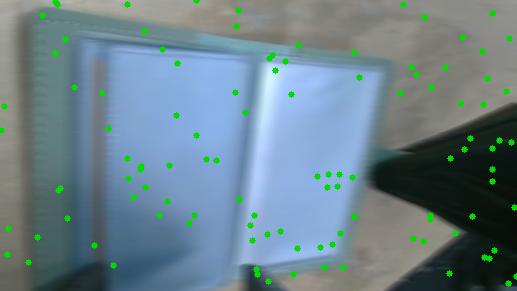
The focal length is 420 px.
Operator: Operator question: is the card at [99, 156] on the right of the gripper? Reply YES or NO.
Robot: NO
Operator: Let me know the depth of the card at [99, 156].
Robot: ~0.139 meters
